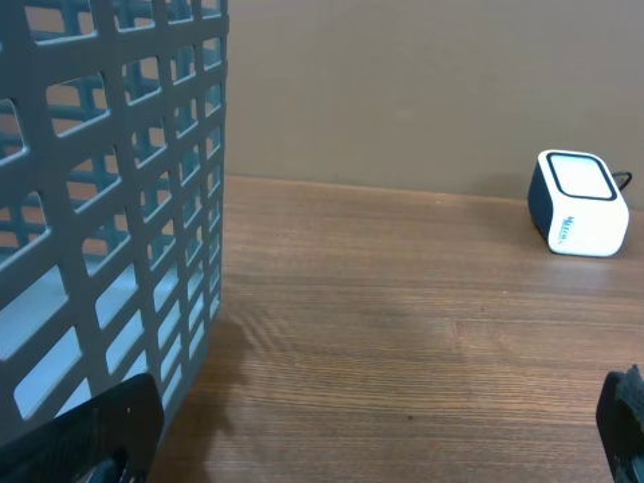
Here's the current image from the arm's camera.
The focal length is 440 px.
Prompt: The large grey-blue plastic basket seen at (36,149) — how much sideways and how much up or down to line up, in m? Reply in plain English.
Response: The in-plane displacement between the gripper axis and the large grey-blue plastic basket amounts to 0.080 m to the left and 0.047 m up.

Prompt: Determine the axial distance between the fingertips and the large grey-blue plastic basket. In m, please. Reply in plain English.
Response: In the gripper's forward direction, the gap from the tips to the large grey-blue plastic basket measures 0.029 m.

